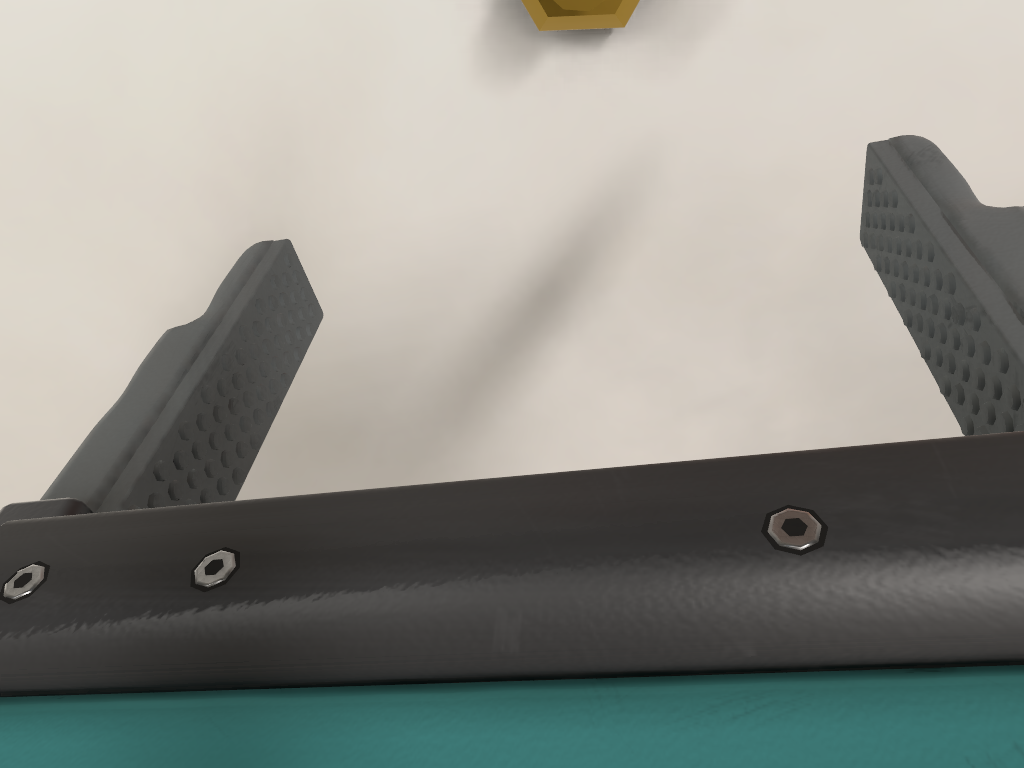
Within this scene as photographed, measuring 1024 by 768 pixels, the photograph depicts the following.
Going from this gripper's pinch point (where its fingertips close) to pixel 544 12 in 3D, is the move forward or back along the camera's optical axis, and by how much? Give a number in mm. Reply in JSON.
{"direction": "forward", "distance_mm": 54}

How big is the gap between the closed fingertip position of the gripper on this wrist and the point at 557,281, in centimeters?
12.9

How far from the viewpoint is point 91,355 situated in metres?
0.32

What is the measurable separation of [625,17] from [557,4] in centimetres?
2.0

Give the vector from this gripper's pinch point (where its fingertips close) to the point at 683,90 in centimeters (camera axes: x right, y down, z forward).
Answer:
(4.2, -6.1, 8.1)

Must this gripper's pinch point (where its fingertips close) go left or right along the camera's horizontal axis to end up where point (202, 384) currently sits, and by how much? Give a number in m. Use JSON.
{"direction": "left", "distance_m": 0.060}

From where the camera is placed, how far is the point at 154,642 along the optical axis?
0.208ft

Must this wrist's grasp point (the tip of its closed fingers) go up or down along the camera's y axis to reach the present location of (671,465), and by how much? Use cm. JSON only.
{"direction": "down", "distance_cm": 3.6}

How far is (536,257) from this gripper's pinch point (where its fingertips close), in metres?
0.12

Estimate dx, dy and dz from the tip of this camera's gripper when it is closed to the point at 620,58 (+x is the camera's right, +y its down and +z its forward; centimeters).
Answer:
(2.2, -6.9, 7.6)

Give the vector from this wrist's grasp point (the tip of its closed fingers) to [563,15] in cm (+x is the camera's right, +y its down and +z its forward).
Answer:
(0.3, -7.1, 5.3)

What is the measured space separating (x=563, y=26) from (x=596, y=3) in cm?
2.8

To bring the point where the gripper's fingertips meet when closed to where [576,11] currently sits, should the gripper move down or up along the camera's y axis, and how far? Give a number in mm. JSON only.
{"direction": "up", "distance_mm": 71}

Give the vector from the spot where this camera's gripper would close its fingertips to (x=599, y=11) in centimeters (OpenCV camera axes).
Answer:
(1.3, -7.1, 5.2)

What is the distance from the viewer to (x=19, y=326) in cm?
31.4

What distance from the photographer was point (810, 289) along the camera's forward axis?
271 mm

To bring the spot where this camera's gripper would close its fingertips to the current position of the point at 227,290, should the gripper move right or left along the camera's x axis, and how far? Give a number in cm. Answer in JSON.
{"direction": "left", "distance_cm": 6.4}

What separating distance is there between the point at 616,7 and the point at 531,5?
2.3cm

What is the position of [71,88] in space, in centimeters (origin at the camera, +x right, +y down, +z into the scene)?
(-14.5, -9.7, 24.6)

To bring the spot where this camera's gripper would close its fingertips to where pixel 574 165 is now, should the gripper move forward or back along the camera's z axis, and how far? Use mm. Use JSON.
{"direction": "forward", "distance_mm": 99}
